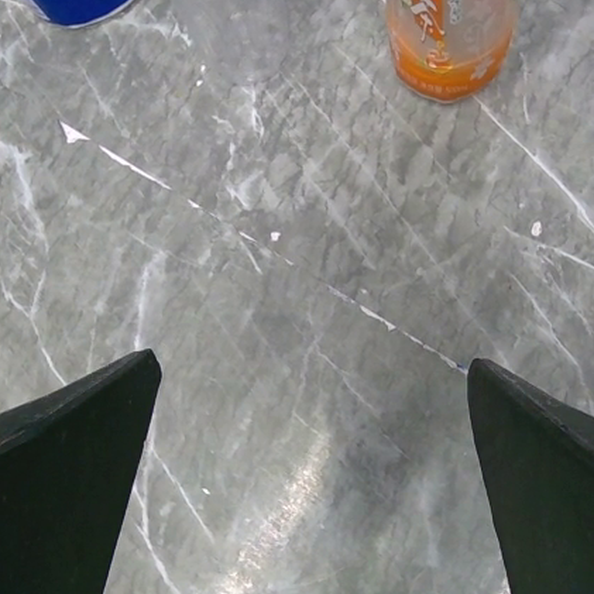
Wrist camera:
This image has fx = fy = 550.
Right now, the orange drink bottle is 18.6cm from the gripper tips.
